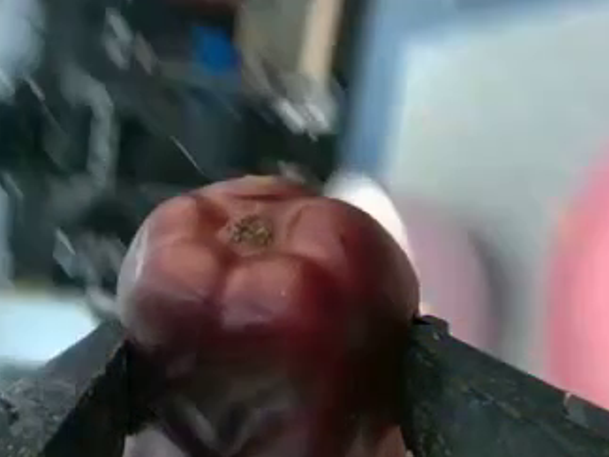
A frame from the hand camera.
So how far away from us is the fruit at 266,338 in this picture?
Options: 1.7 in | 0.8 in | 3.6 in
3.6 in
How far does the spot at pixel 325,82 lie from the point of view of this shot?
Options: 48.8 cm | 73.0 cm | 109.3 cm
73.0 cm
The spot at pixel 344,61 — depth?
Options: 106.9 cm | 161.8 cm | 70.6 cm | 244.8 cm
70.6 cm
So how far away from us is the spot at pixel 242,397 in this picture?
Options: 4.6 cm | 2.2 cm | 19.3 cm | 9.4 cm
9.4 cm
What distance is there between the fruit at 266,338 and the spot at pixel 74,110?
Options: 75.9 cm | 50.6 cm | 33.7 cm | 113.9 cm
33.7 cm
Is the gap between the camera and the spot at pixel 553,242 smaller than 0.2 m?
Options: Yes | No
No
